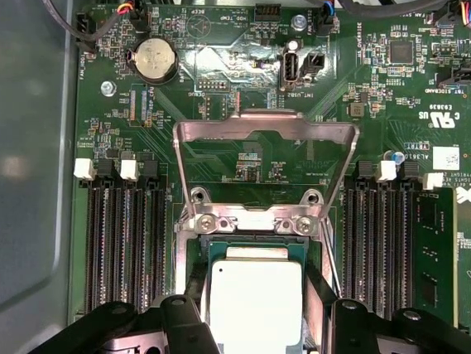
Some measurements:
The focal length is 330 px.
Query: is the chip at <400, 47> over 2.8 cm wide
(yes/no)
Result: No
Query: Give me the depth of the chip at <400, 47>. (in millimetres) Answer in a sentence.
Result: In camera coordinates, the chip at <400, 47> has a depth of 164 mm.
